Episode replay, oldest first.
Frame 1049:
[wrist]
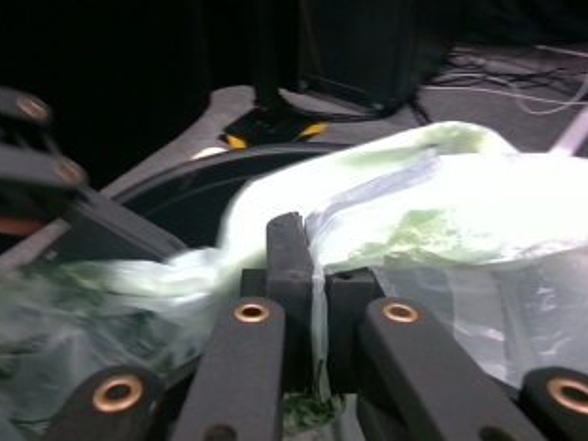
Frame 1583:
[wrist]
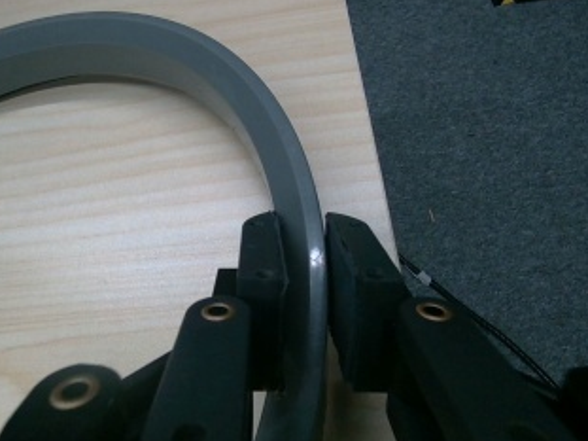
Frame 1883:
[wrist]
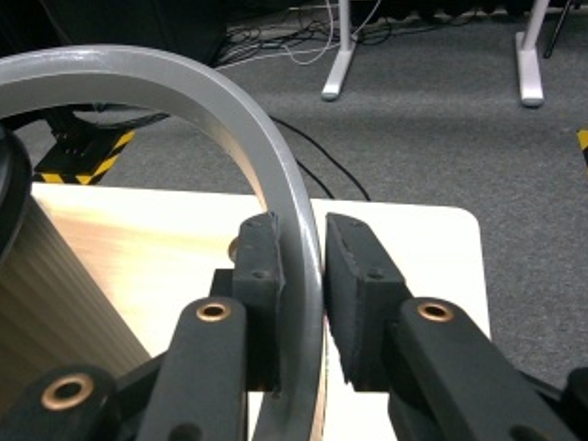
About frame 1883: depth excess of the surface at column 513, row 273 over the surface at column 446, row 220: 2 ft
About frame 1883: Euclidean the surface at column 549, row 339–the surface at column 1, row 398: 4 ft
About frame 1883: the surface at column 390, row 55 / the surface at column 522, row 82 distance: 2 ft
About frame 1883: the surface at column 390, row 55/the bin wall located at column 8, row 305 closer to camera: The bin wall located at column 8, row 305
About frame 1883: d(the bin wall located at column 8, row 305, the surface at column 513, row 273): 4 ft
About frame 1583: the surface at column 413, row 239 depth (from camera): 3 ft
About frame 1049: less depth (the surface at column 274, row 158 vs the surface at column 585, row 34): The surface at column 274, row 158
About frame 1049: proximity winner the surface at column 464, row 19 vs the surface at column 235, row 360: The surface at column 235, row 360
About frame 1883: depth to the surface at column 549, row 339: 3 ft
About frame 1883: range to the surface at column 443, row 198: 4 ft
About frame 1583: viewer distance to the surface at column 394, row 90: 3 ft
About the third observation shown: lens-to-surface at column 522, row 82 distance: 5 ft
